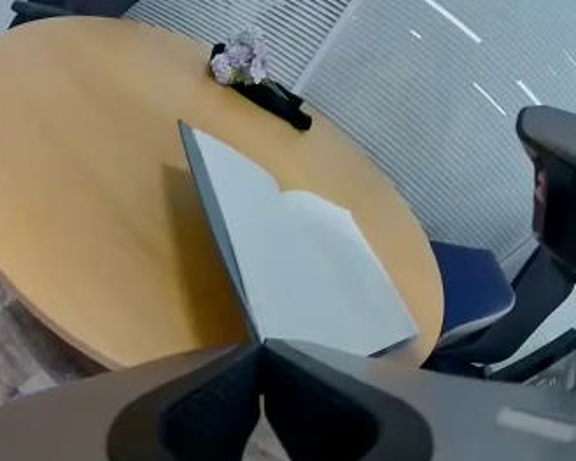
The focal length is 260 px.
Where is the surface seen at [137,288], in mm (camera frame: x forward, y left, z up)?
(156, 99, -40)

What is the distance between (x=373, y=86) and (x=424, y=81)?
7.23 inches

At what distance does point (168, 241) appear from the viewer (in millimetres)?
196

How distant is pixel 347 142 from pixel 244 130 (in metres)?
0.516

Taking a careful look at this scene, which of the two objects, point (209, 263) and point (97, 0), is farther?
point (97, 0)

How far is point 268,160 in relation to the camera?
1.325ft

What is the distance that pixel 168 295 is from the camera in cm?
16.8

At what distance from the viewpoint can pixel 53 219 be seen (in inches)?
5.55

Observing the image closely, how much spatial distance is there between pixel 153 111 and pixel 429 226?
1075 mm

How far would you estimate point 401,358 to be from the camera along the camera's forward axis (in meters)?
0.272

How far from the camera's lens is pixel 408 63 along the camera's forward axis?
0.795 metres

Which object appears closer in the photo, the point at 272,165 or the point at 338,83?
the point at 272,165

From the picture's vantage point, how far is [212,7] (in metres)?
0.869

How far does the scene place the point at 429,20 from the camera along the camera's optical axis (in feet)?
2.295

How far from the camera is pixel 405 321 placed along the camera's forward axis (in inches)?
12.60

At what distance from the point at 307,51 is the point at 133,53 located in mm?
690

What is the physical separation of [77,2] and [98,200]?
114.8 cm

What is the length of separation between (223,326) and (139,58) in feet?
1.655

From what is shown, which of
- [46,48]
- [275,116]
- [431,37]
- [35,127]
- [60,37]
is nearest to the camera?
[35,127]

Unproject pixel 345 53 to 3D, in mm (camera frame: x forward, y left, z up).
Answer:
(844, -226, 645)

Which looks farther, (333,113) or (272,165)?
(333,113)

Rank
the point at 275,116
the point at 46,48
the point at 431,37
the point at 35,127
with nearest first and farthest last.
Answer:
1. the point at 35,127
2. the point at 46,48
3. the point at 275,116
4. the point at 431,37

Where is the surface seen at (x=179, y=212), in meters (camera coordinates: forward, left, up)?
(0.222, 0.097, 0.015)
